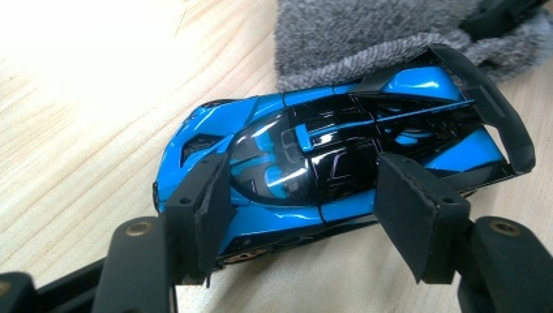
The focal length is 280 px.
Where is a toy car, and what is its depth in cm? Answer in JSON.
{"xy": [301, 140], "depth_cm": 9.4}
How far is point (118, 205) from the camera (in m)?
0.126
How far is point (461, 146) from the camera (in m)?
0.110
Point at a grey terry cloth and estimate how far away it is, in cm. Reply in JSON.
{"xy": [342, 38], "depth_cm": 13.7}
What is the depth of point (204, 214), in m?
0.069
